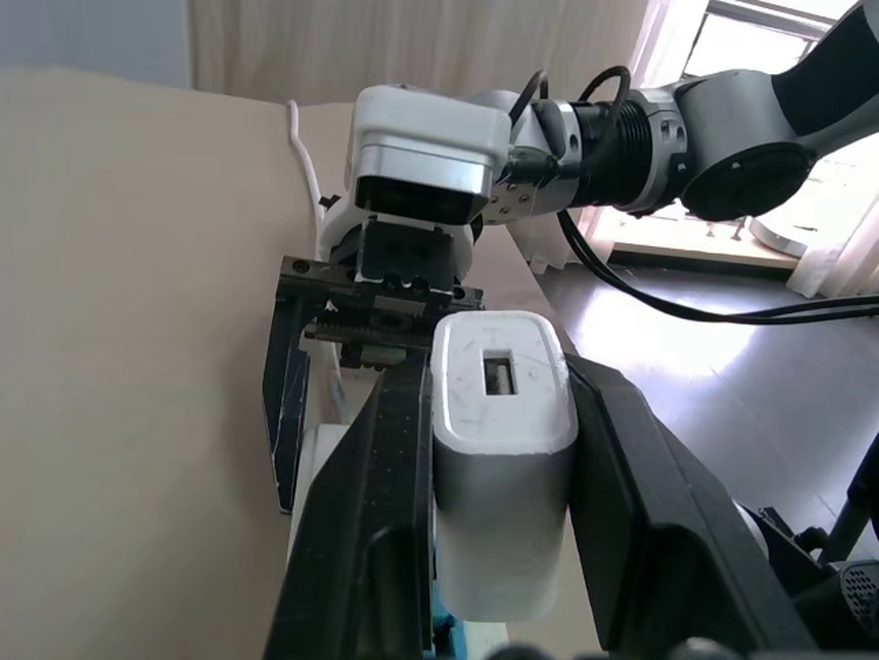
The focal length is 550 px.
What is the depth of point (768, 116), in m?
0.282
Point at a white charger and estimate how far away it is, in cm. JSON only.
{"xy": [503, 473], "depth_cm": 7.9}
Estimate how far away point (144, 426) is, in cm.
21.3
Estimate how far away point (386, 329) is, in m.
0.214
